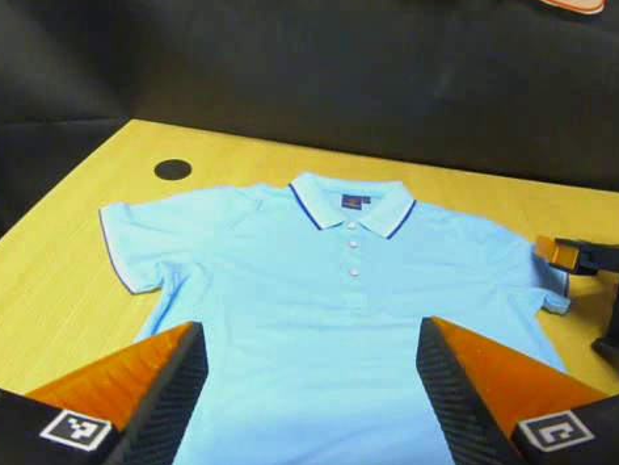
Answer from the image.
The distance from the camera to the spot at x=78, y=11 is 48.1 centimeters.
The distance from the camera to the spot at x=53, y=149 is 61.5 centimeters.
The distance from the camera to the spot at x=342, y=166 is 59.9 centimeters.
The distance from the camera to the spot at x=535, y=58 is 48.0 centimeters.
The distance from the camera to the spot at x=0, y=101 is 54.2 centimeters.
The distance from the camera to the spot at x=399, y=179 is 58.8 centimeters.
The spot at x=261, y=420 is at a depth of 29.0 centimeters.
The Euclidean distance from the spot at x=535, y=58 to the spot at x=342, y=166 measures 33.7 centimeters.
